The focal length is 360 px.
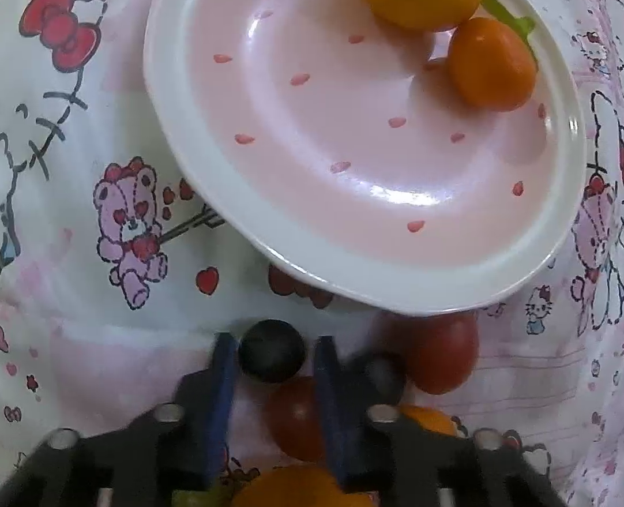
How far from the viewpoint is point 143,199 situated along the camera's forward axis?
0.376 feet

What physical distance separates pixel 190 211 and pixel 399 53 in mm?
115

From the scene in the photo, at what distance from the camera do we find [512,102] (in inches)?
5.01

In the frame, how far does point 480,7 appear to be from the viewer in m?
0.140

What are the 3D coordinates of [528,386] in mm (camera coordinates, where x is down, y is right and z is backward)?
(66, 112, -147)

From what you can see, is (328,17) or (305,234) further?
(328,17)

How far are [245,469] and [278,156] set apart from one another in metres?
0.126

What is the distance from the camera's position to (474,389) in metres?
0.145

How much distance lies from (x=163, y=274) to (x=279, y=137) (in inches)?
2.58

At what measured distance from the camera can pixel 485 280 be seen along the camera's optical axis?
118mm

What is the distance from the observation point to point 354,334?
13.4 cm

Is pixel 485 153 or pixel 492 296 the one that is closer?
pixel 492 296

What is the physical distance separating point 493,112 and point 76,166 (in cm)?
18.1

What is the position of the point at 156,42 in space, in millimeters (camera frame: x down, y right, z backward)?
(-71, -50, -95)

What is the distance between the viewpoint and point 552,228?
5.01 inches

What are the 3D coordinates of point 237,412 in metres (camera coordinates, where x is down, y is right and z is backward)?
(0.061, -0.028, -0.125)

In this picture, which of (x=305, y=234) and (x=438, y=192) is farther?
(x=438, y=192)

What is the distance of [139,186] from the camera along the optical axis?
114 mm

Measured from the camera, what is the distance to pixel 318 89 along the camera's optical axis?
0.133m

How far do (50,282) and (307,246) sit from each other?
3.55 inches

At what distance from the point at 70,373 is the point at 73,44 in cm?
12.7
